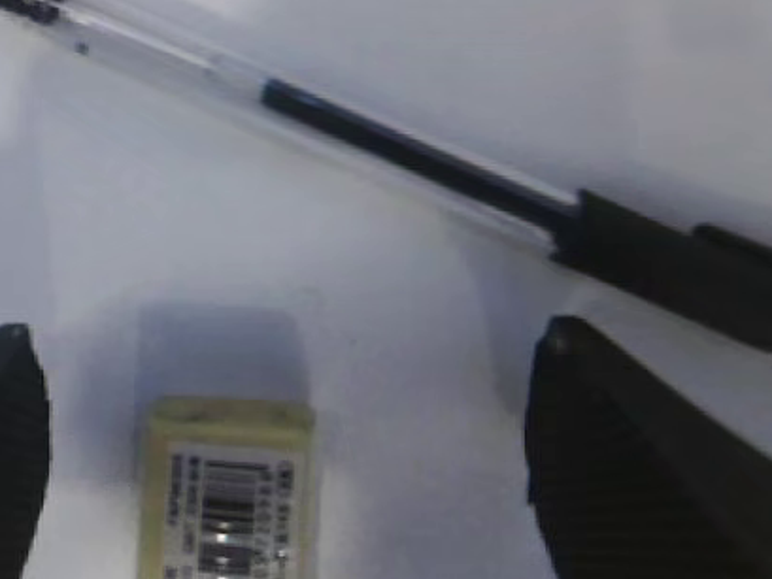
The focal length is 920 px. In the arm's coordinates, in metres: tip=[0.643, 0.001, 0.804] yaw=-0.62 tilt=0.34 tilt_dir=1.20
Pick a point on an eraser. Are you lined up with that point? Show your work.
Eraser: pixel (225, 517)
Where the gripper would land: (283, 328)
Gap right in the image ≈ -0.007 m
Gap up in the image ≈ -0.021 m
Image right, in the arm's axes = (cos(yaw), sin(yaw)) = (cos(-0.62), sin(-0.62)) = (0.814, -0.581)
Image up, in the arm's axes = (-sin(yaw), cos(yaw)) = (0.581, 0.814)
Move = gap right × image right + gap up × image up = -0.007 × (0.814, -0.581) + (-0.021) × (0.581, 0.814) = (-0.018, -0.013) m
Target = tip + move = (0.643, 0.001) + (-0.018, -0.013) = (0.625, -0.012) m
Distance to move = √((-0.018)² + (-0.013)²) = 0.022 m
Lined up (within 0.02 m)? 0.022 ≥ 0.02, so no
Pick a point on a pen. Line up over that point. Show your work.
Pen: pixel (436, 161)
Where the gripper would land: (283, 328)
Gap right in the image ≈ 0.020 m
Gap up in the image ≈ 0.024 m
Image right, in the arm's axes = (cos(yaw), sin(yaw)) = (cos(-0.62), sin(-0.62)) = (0.814, -0.581)
Image up, in the arm's axes = (-sin(yaw), cos(yaw)) = (0.581, 0.814)
Move = gap right × image right + gap up × image up = 0.020 × (0.814, -0.581) + 0.024 × (0.581, 0.814) = (0.030, 0.008) m
Target = tip + move = (0.643, 0.001) + (0.030, 0.008) = (0.673, 0.009) m
Distance to move = √(0.030² + 0.008²) = 0.031 m
Lined up before moving (within 0.02 m)? 0.031 ≥ 0.02, so no
